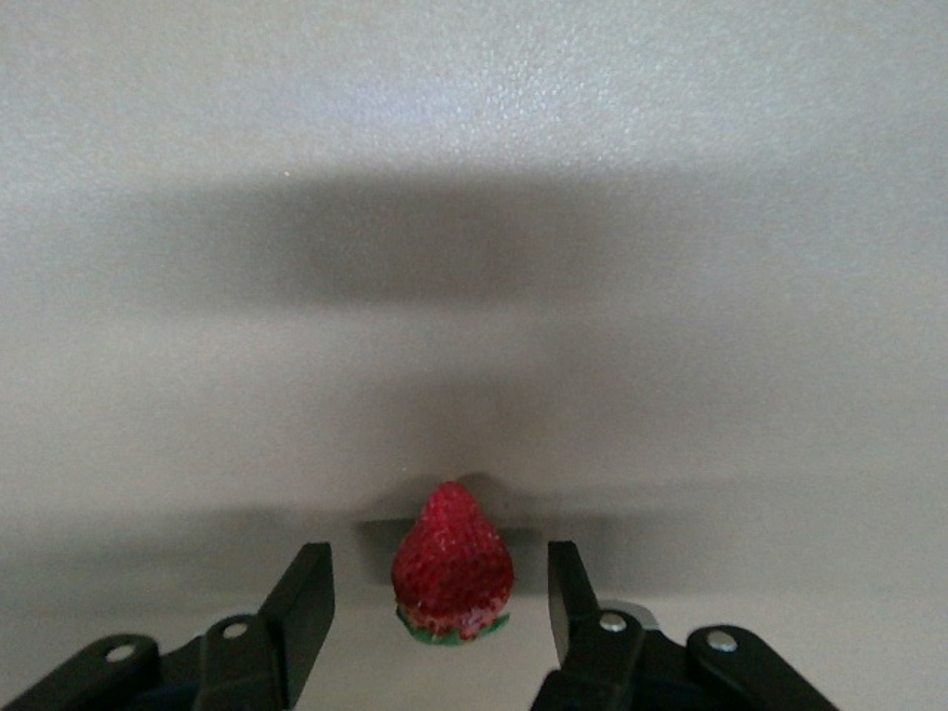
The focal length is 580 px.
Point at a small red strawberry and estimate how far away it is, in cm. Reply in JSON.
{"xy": [452, 569], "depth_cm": 14.0}
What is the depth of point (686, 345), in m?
0.137
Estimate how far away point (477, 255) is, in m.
0.134
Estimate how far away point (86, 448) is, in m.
0.154
